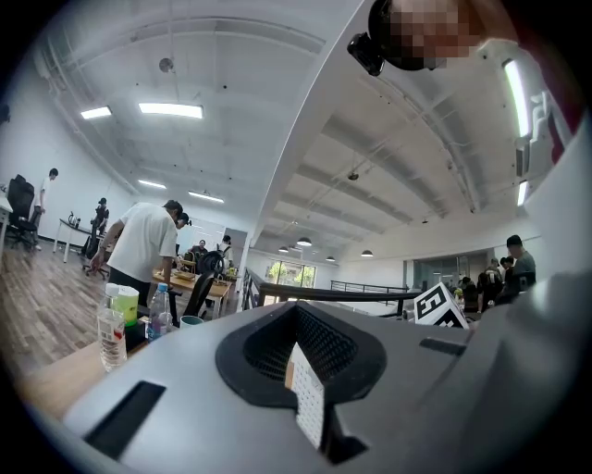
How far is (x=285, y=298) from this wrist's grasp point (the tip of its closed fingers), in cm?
84.2

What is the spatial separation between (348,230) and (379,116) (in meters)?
5.09

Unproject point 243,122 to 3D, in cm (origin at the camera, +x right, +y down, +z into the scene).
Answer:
(-99.3, -221.9, 220.5)

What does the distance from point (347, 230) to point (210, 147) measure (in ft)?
19.89

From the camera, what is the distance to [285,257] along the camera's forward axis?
5924 millimetres

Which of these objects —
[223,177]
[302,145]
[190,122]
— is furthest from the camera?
[223,177]

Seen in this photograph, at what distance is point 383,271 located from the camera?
209.03 inches

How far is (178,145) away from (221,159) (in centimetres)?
128.3

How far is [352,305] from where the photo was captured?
628.4cm

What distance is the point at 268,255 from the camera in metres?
5.91

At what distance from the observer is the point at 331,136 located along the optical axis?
2112mm

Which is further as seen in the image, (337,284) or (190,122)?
(337,284)

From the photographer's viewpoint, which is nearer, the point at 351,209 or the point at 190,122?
the point at 190,122

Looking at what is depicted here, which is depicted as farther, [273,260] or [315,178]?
[273,260]

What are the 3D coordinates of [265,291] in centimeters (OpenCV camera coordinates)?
(-17.8, 34.0, 82.3)

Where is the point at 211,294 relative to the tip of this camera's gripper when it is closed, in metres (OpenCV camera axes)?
(-0.810, 0.513, 1.067)

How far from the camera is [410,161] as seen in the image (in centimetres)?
226.9

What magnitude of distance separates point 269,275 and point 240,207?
293.3 cm

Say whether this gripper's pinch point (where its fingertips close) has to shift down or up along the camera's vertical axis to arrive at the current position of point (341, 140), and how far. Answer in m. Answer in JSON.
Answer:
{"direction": "up", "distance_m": 1.787}

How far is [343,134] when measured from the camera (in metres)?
2.17

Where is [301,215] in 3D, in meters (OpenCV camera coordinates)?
(0.259, -0.852, 5.628)

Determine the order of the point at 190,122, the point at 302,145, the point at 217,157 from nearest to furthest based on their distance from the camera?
the point at 302,145
the point at 190,122
the point at 217,157

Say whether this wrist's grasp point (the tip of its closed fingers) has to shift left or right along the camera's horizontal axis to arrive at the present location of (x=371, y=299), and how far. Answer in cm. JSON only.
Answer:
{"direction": "right", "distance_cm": 67.0}

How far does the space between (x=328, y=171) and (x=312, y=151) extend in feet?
2.51

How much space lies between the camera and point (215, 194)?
485.6 cm

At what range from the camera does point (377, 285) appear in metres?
5.30

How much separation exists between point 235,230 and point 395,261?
6.55 meters
